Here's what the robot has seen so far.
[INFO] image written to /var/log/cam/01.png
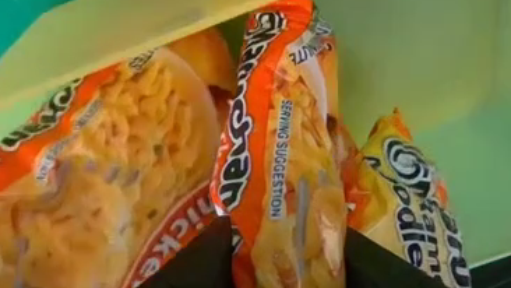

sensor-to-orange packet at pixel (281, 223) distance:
8.6 cm
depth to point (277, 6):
11.3 cm
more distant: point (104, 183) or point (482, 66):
Point (482, 66)
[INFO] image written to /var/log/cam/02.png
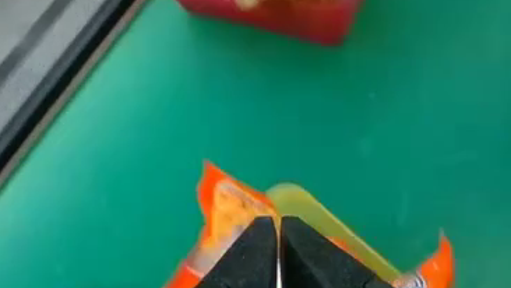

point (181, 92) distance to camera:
41.1 cm
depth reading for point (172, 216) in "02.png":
36.9 cm
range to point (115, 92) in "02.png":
42.6 cm
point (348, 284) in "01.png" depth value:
8.3 cm
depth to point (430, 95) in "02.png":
36.0 cm
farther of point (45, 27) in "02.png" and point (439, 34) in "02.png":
Point (45, 27) in "02.png"
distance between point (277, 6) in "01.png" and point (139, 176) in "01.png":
5.5 cm
